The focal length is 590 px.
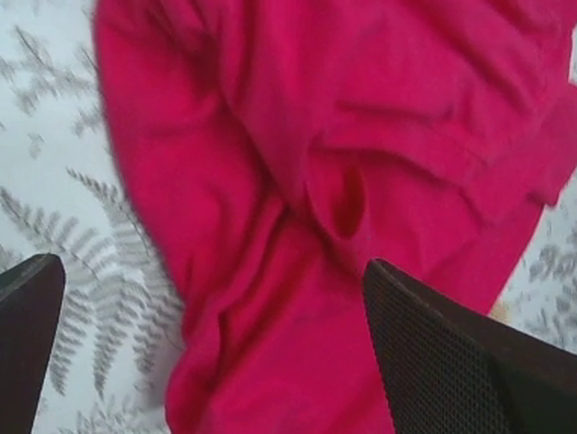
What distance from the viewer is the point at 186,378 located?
25.7 cm

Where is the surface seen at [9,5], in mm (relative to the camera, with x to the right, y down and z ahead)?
(-112, -86, 224)

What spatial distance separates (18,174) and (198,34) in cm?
9.3

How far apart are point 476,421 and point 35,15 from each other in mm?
222

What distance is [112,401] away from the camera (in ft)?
0.858

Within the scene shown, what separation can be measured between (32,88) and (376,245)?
180 millimetres

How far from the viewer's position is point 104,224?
25.3 cm

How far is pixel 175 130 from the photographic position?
0.249 m

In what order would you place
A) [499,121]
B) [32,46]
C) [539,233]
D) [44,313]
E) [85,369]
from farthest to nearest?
1. [539,233]
2. [499,121]
3. [85,369]
4. [32,46]
5. [44,313]

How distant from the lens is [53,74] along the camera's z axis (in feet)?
0.774

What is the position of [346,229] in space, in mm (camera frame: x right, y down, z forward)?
(26, 5, 278)

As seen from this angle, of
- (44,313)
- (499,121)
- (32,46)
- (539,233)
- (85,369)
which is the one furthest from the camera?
(539,233)

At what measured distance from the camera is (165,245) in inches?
10.21

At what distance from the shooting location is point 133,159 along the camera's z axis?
248 mm

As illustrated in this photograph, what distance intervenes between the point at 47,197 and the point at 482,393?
0.660 feet

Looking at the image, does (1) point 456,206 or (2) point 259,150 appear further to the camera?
(1) point 456,206

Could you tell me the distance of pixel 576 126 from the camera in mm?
385

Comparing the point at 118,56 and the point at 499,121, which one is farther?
the point at 499,121

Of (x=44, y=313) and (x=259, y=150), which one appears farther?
(x=259, y=150)

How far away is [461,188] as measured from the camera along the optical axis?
329 millimetres

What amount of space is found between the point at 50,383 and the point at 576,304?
0.344 metres

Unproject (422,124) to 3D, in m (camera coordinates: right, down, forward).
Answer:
(0.063, -0.044, 0.293)

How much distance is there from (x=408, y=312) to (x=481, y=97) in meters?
0.229
